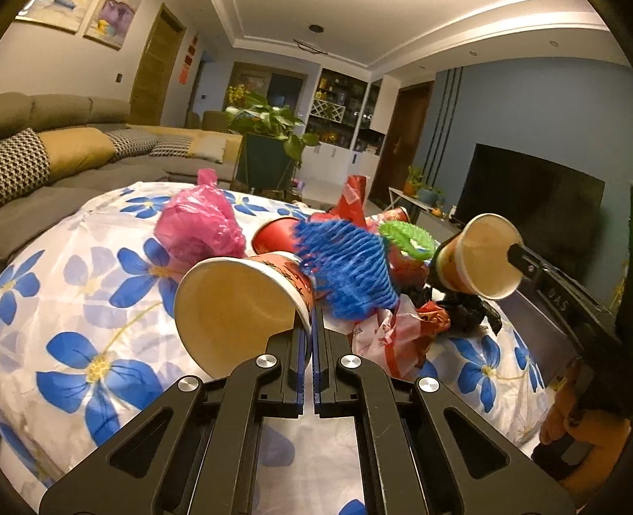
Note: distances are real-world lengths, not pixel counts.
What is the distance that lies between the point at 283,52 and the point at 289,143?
189.12 inches

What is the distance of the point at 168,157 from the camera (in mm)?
1614

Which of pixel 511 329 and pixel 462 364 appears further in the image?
pixel 511 329

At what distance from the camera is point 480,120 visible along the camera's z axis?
79.50 inches

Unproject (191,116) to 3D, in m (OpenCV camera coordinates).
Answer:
(-2.242, -2.539, 3.573)

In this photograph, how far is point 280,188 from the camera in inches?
28.39

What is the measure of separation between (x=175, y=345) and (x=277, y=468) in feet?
0.366

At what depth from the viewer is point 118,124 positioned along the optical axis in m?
1.495

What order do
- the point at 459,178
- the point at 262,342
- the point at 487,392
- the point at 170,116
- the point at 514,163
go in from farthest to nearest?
the point at 170,116 > the point at 459,178 > the point at 514,163 > the point at 487,392 > the point at 262,342

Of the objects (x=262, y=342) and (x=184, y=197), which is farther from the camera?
(x=184, y=197)

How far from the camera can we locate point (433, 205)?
264.4 centimetres

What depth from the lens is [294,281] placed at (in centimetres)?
12.3

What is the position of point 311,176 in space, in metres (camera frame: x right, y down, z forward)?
(-0.091, -1.651, 4.914)

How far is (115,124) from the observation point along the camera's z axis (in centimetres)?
145.1

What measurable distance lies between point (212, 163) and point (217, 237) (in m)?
1.820

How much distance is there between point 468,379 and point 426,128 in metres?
3.766

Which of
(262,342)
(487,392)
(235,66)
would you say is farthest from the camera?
(235,66)

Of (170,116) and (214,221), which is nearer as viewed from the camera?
(214,221)

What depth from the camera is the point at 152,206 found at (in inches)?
12.20

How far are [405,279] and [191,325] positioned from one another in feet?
0.647

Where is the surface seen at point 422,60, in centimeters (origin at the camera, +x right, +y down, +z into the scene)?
(155.8, -282.6, 254.3)

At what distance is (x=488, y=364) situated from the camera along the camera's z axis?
0.737 ft

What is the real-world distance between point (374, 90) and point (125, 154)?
4.621 metres
